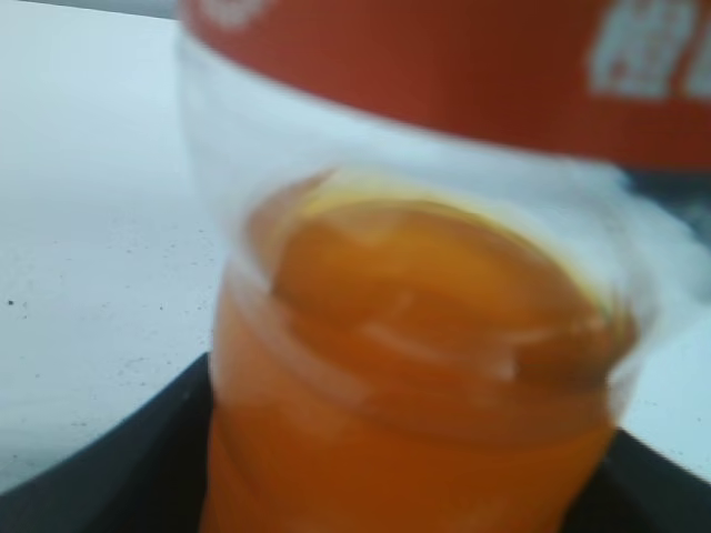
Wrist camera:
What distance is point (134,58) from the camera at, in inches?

14.1 in

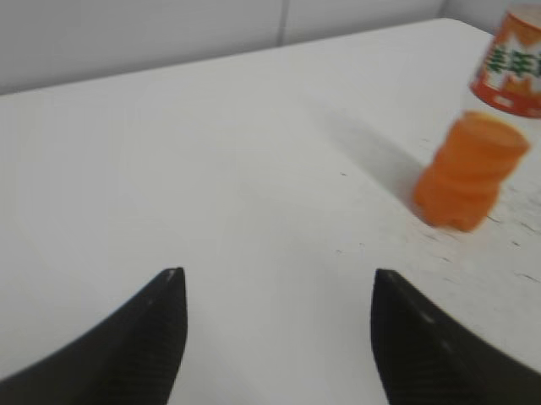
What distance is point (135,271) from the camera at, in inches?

11.0 in

